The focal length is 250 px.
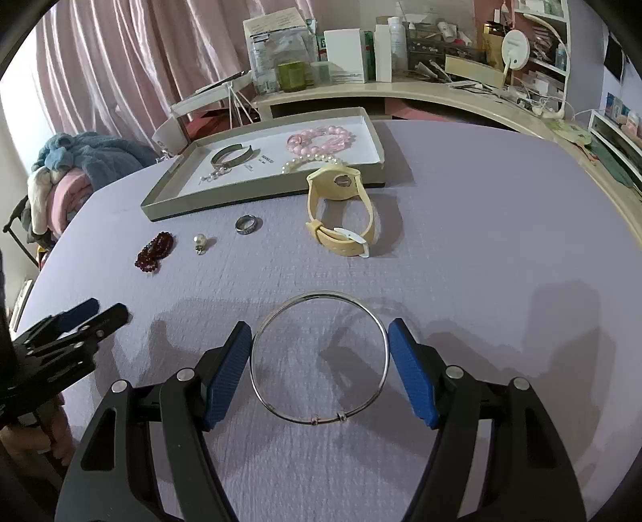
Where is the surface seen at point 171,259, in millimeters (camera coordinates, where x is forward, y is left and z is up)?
(216, 149, 2)

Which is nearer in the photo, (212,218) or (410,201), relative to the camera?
(410,201)

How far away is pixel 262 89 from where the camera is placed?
596 millimetres

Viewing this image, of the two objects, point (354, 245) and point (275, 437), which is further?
point (354, 245)

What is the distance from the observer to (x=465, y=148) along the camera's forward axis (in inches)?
10.58

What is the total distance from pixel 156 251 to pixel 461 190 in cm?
32.2

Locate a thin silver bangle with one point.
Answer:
[318,359]

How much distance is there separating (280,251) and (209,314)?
0.248 feet

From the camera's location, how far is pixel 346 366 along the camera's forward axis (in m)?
0.13

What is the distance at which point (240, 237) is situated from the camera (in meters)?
0.22

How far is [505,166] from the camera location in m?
0.24

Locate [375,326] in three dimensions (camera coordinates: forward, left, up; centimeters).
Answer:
(14.7, -3.4, -4.0)

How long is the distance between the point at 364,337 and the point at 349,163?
0.654 feet

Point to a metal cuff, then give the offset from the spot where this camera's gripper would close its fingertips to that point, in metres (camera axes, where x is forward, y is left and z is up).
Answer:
[232,155], offset (0.208, 0.137, 0.197)

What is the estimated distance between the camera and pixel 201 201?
0.24m

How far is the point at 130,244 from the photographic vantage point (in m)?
0.25

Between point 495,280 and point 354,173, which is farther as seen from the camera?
point 354,173

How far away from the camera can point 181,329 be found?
0.541 feet

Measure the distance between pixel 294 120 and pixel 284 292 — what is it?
298 millimetres
